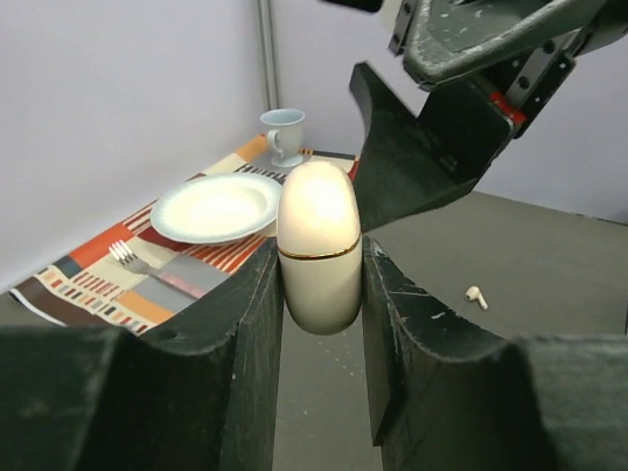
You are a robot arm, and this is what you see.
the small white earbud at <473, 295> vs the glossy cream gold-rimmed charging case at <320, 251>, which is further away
small white earbud
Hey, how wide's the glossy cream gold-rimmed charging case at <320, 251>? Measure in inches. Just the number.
0.8
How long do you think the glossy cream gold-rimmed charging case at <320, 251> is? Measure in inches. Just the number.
1.9
